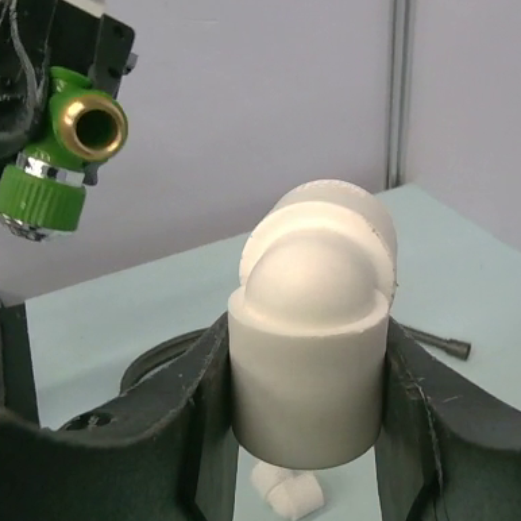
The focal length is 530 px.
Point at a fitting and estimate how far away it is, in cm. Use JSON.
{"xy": [309, 340], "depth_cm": 9.6}
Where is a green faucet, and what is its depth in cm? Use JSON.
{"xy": [47, 178], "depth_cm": 24.2}
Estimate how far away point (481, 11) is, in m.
0.74
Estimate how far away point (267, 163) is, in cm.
91.0
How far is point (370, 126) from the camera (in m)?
0.97
